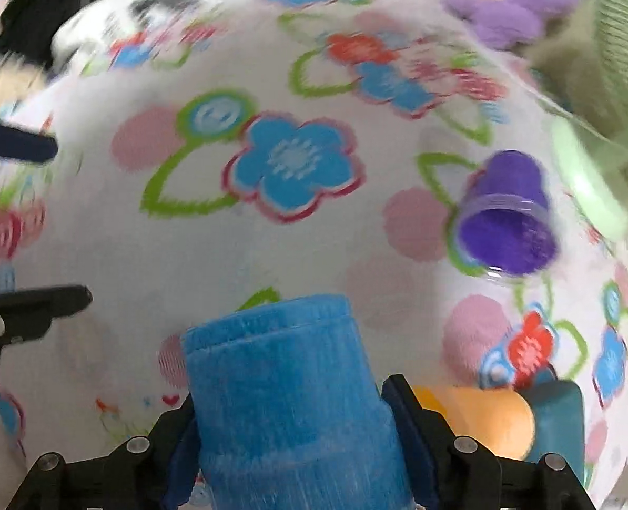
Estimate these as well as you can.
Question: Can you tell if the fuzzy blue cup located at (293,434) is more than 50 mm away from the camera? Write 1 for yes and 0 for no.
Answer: 1

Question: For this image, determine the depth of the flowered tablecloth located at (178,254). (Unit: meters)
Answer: Roughly 0.182 m from the viewpoint.

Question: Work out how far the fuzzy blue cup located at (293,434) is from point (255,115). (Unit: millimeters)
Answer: Roughly 211 mm.

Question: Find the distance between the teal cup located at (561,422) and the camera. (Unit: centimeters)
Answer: It's 14.2 cm away.

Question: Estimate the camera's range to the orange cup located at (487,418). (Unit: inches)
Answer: The depth is 5.0 in.

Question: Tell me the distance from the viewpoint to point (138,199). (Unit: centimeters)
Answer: The camera is 18.7 cm from point (138,199).

